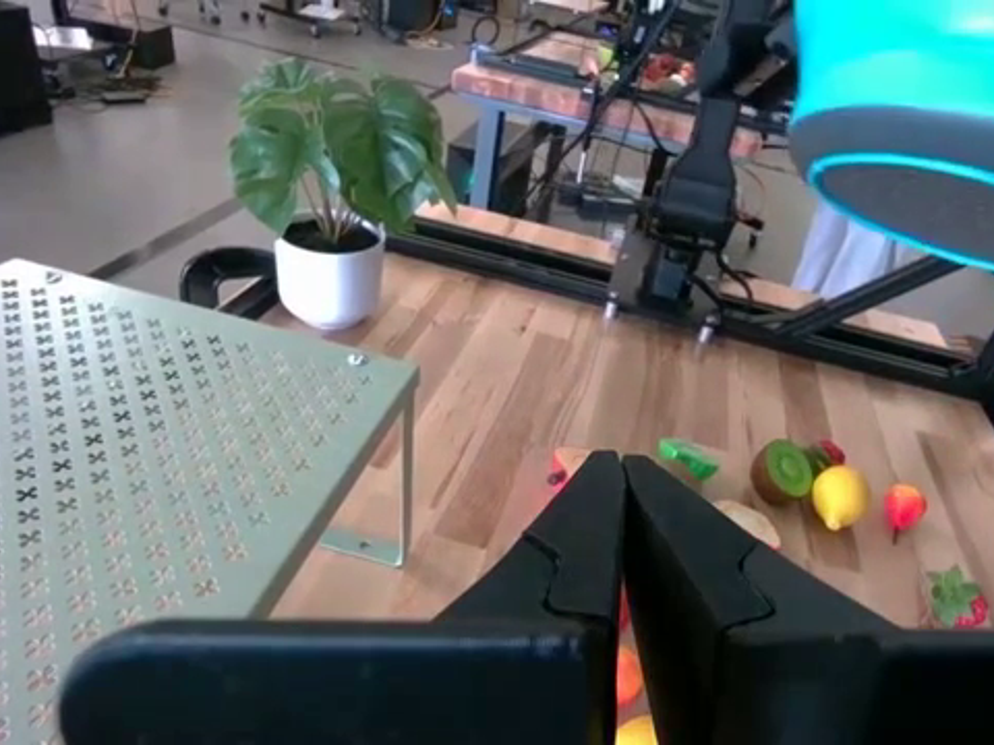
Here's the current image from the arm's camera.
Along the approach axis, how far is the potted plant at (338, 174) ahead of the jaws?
Around 0.413 m.
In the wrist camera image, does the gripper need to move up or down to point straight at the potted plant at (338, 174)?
Up.
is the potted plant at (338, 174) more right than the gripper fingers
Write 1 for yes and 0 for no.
0
